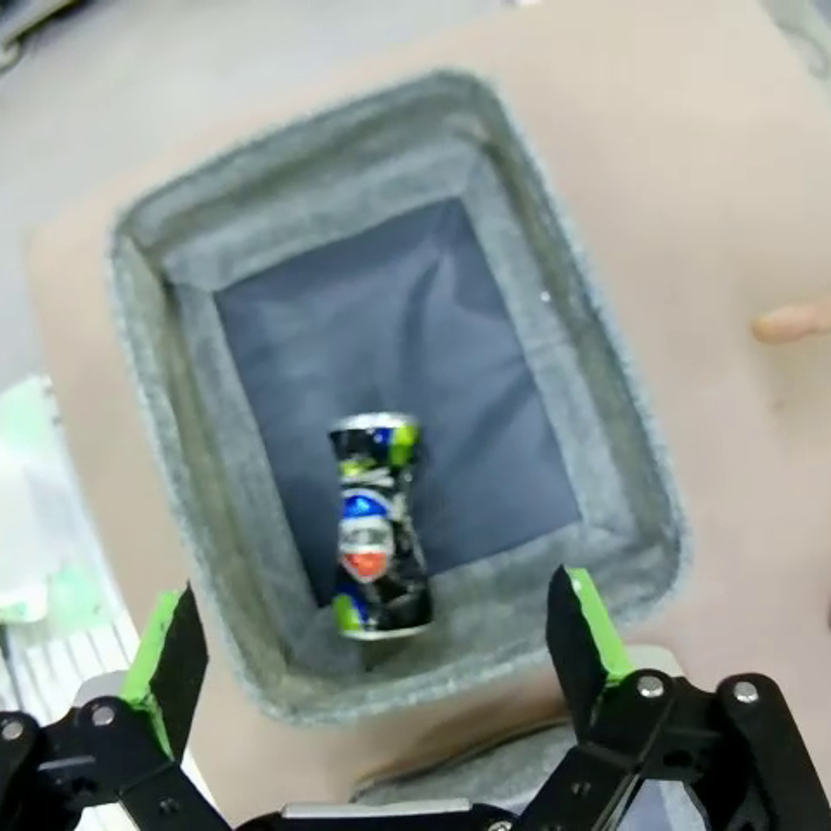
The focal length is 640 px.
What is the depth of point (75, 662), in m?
0.54
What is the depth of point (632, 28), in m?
0.36
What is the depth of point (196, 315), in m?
0.38
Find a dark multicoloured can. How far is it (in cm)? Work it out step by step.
Location: (383, 596)
Edges: (367, 415), (385, 637)
Apparent size = √((385 - 367)² + (637 - 415)²) = 223 px
True size ≈ 11.2 cm
Distance = focal length × true size / apparent size = 640 × 11.2 / 223 = 32.1 cm
